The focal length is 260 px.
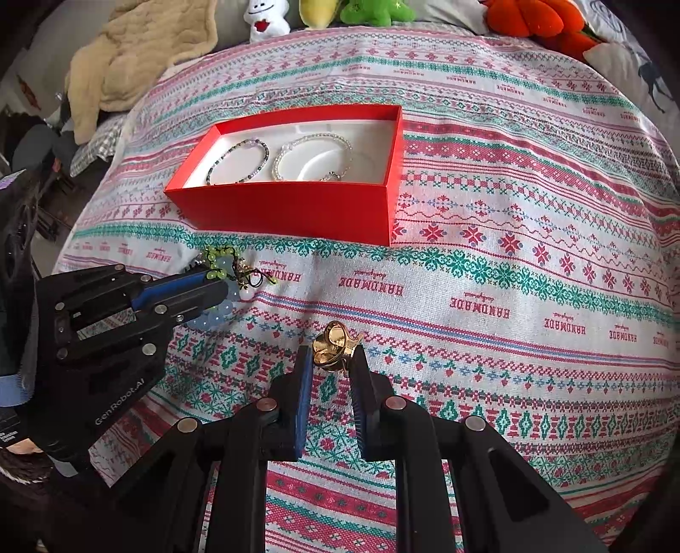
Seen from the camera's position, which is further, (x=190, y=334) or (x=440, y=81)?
(x=440, y=81)

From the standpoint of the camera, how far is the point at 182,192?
17.2 cm

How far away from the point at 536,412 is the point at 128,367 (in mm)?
222

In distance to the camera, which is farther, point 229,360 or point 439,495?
point 229,360

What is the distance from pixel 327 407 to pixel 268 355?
0.177 feet

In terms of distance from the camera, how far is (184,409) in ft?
0.47

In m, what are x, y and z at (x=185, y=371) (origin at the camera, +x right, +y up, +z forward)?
(-0.109, -0.062, 0.164)

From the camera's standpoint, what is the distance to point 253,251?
0.633ft

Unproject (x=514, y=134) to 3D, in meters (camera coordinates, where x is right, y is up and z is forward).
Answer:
(0.187, 0.156, 0.185)

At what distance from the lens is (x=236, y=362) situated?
0.534 ft

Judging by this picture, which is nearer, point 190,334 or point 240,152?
point 190,334

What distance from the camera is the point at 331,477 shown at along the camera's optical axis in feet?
0.38

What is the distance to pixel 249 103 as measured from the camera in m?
0.28

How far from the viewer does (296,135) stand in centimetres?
19.3

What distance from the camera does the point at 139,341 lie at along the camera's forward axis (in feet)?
0.32

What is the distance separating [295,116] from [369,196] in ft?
0.40

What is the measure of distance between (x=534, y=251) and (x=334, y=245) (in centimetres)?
14.4

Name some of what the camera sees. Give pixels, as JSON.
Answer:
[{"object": "gold rings", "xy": [333, 344]}]
